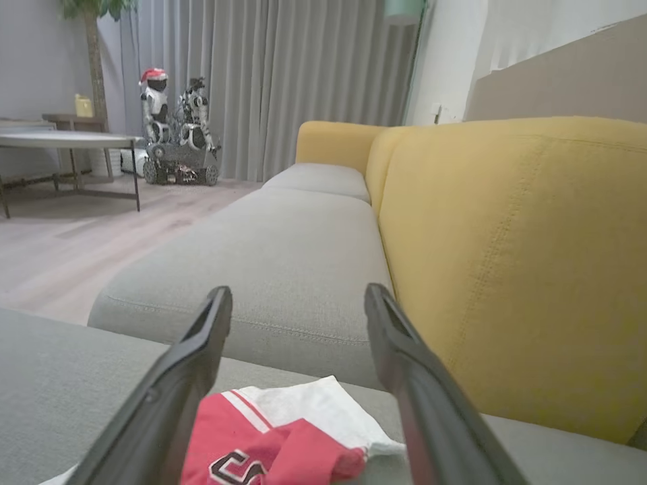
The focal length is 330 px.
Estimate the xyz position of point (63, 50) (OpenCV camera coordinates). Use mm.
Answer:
(-2178, -1628, 2661)

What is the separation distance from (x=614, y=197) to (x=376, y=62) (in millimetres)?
3412

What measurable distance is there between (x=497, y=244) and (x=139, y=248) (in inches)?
63.32

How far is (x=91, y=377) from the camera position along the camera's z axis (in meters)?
0.306

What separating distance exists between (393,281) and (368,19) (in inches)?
127.81

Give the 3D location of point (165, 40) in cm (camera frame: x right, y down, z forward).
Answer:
(-161.4, -207.1, 338.2)

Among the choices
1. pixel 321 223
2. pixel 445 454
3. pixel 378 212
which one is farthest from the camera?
pixel 378 212

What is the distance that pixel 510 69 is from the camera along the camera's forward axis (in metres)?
1.222

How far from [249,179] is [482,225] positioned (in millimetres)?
3520

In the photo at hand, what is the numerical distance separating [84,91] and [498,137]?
3.655 m

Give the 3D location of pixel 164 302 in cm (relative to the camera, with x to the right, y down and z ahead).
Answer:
(-26.9, 10.0, 53.3)

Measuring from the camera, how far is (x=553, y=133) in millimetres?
409

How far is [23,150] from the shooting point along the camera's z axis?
2.072 metres

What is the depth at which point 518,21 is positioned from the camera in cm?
146.9

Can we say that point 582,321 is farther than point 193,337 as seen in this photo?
Yes

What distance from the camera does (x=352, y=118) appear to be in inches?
137.56

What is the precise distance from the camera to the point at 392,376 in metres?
0.085

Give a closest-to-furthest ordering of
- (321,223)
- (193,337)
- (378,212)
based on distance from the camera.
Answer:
(193,337) → (321,223) → (378,212)

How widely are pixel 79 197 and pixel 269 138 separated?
192.4cm

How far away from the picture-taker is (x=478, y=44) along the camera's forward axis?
1551mm

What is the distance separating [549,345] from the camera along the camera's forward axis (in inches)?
16.45

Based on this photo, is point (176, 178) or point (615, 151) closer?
point (615, 151)
